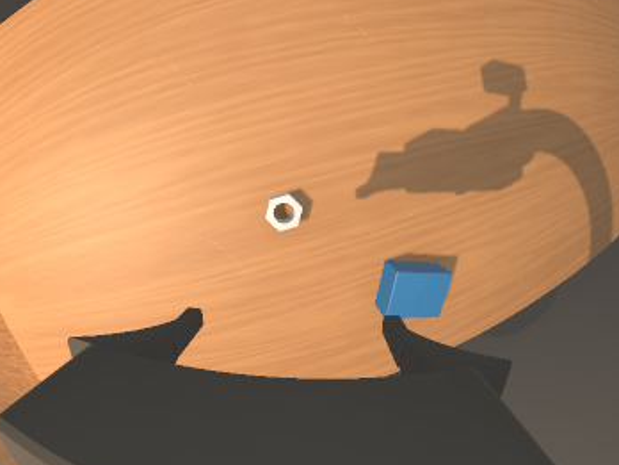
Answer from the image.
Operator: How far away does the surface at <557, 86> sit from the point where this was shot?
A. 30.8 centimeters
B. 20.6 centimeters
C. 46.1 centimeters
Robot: A
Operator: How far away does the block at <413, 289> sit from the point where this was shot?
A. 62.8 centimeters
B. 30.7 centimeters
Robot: B
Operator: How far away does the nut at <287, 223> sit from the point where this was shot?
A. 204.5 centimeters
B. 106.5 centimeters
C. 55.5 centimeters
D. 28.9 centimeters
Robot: D
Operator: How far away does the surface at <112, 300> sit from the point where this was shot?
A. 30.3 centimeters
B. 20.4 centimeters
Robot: A
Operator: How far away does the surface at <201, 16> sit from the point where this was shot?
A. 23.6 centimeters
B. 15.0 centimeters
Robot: A
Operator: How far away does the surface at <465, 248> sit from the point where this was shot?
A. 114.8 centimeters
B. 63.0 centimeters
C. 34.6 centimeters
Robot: C
